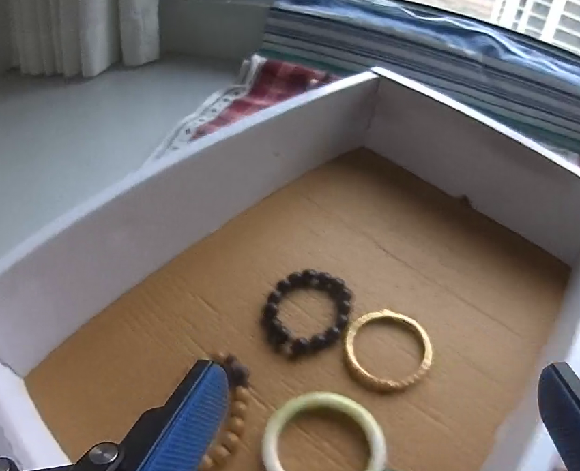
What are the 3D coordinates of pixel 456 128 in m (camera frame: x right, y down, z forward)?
(0.169, -0.114, 0.406)

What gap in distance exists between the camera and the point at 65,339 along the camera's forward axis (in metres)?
0.297

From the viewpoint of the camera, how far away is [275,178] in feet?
1.372

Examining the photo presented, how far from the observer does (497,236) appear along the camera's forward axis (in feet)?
1.323

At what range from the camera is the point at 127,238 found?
304 mm

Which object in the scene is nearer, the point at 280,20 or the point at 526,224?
the point at 526,224

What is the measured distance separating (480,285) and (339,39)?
1.464 feet

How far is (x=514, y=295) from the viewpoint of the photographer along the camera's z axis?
34.7 cm

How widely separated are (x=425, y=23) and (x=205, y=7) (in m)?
0.378

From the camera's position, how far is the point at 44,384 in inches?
10.58

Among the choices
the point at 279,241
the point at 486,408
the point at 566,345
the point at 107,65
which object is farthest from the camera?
the point at 107,65

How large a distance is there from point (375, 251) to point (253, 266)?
11.2 centimetres

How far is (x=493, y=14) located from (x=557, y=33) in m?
0.128

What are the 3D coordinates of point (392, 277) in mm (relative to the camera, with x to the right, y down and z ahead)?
(88, 36, 358)

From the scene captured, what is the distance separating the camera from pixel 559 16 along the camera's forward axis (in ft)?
1.918

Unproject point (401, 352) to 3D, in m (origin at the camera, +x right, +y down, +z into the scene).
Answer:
(0.083, 0.089, 0.303)

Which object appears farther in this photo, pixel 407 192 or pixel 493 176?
pixel 407 192

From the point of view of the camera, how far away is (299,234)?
391 mm

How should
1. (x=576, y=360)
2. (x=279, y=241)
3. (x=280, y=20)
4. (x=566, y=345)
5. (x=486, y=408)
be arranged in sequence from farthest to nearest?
1. (x=280, y=20)
2. (x=279, y=241)
3. (x=486, y=408)
4. (x=566, y=345)
5. (x=576, y=360)

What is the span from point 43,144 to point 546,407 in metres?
0.630

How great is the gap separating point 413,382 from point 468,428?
0.175 feet

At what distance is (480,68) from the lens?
21.75 inches

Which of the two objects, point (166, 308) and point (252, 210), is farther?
point (252, 210)
